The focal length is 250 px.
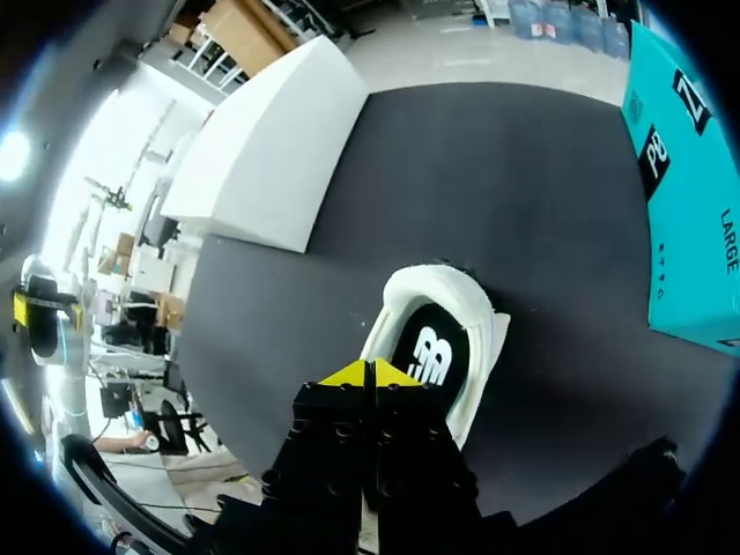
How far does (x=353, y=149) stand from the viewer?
0.321 meters

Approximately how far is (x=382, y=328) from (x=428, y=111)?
29.4 cm

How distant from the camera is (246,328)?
1.116ft

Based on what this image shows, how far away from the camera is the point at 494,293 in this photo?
195 mm

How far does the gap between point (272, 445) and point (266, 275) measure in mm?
258

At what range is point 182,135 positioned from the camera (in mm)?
2835

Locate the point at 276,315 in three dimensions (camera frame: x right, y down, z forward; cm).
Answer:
(-12.7, 5.9, 31.3)

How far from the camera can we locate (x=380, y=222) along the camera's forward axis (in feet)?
0.879

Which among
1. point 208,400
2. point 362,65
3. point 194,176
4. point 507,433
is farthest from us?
point 362,65

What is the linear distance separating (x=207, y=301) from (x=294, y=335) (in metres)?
0.285

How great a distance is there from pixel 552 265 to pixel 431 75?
182.2 cm

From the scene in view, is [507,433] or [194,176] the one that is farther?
[194,176]

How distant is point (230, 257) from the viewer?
1.357 feet

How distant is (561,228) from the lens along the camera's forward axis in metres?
0.174

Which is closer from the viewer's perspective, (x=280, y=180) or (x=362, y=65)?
(x=280, y=180)

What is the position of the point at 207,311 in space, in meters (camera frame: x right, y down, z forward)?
(-0.338, 0.082, 0.423)

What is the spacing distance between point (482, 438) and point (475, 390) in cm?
11.3

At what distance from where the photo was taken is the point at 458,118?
253 millimetres

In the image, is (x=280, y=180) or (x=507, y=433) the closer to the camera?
(x=507, y=433)

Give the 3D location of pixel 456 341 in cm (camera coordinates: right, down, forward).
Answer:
(5.6, 4.6, 15.0)

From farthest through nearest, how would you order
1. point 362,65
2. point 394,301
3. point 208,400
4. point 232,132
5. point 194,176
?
1. point 362,65
2. point 208,400
3. point 194,176
4. point 232,132
5. point 394,301

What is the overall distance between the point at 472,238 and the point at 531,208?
6.9 centimetres

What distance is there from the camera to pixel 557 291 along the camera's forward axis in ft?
0.544
